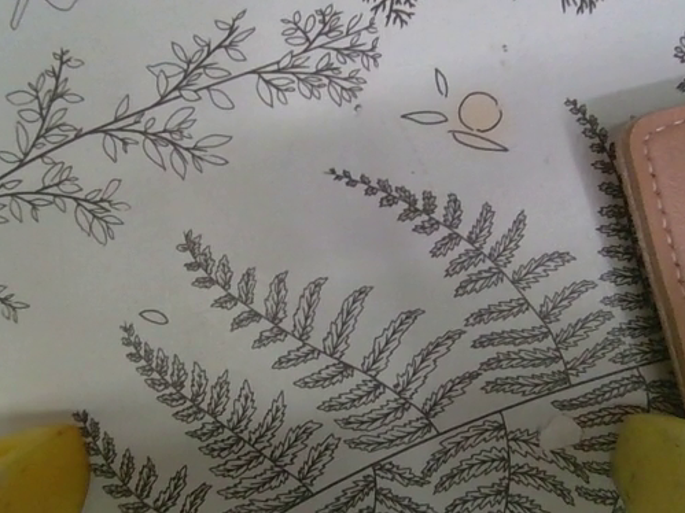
How far off is the spot at (571,195) from whoever took this picture? Reply in plain English. 3.7 inches from the camera.
Length of the straight line joining the spot at (592,58) and the spot at (364,328)? Reply in plain English. About 2.4 inches.
I want to know how far the spot at (121,159) is from the camera. Reply in plain English. Looks like 3.8 inches.
Could you estimate how far the spot at (69,331) is from the camera? Reply in plain English. The camera is 3.8 inches from the spot at (69,331).
